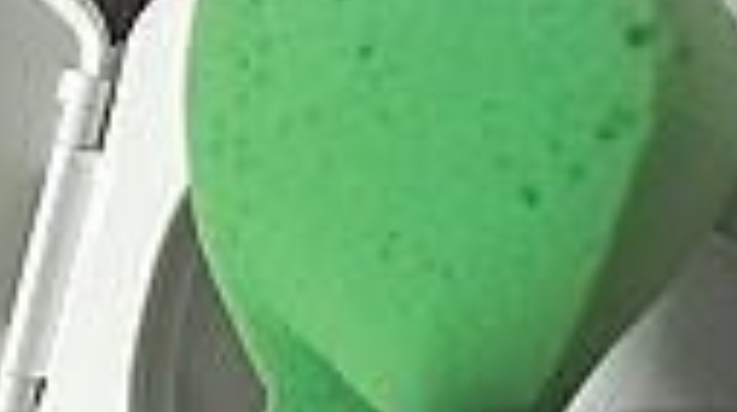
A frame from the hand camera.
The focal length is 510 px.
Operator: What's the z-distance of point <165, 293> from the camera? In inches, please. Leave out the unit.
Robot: 10.4
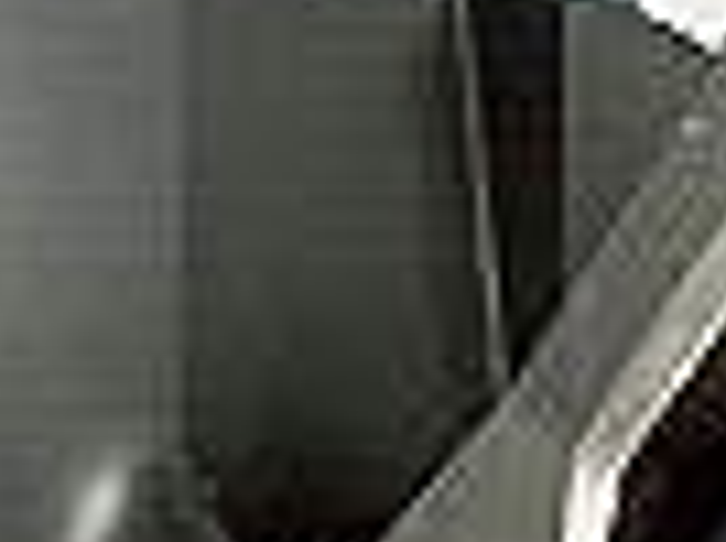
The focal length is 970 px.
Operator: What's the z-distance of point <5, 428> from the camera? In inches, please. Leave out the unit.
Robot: 9.0
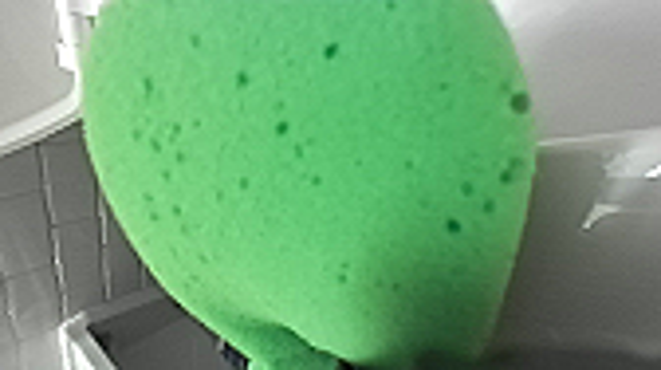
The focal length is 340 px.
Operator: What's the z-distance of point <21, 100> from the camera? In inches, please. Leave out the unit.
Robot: 10.4
